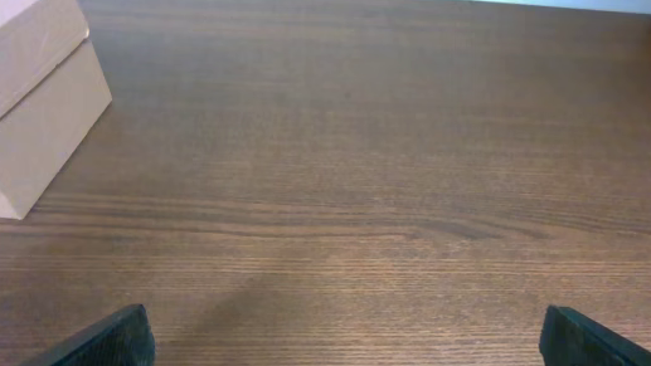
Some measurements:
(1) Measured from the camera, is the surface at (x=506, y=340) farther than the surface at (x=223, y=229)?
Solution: no
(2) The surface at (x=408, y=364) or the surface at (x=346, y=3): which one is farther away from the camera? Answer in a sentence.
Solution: Of the surface at (x=408, y=364) and the surface at (x=346, y=3), the more distant from the viewpoint is the surface at (x=346, y=3).
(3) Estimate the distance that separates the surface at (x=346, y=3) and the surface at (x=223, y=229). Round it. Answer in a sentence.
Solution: The real-world distance between the surface at (x=346, y=3) and the surface at (x=223, y=229) is approximately 39 cm.
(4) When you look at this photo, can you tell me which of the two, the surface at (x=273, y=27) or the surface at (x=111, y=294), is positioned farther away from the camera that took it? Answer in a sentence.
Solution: Ranking the surface at (x=273, y=27) and the surface at (x=111, y=294) by depth, the farther comes out as the surface at (x=273, y=27).
